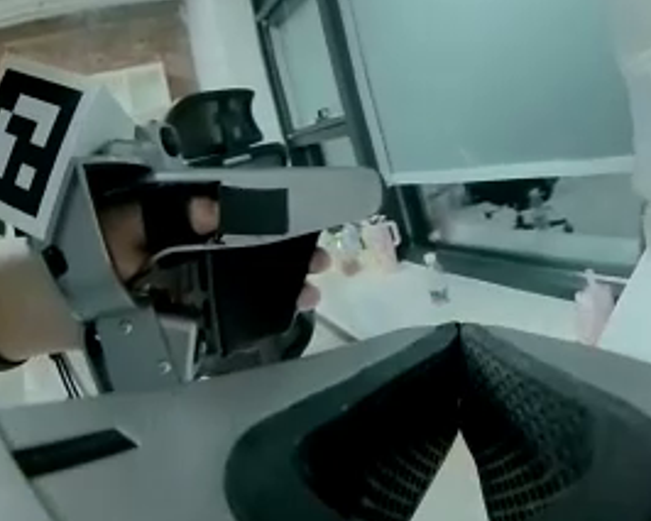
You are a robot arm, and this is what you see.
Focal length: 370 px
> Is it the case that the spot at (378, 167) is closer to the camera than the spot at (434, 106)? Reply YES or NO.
NO
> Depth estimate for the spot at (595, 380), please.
approximately 71 millimeters
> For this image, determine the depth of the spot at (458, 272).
approximately 1410 millimeters
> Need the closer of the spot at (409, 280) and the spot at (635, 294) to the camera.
the spot at (635, 294)
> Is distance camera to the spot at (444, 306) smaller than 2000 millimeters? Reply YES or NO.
YES
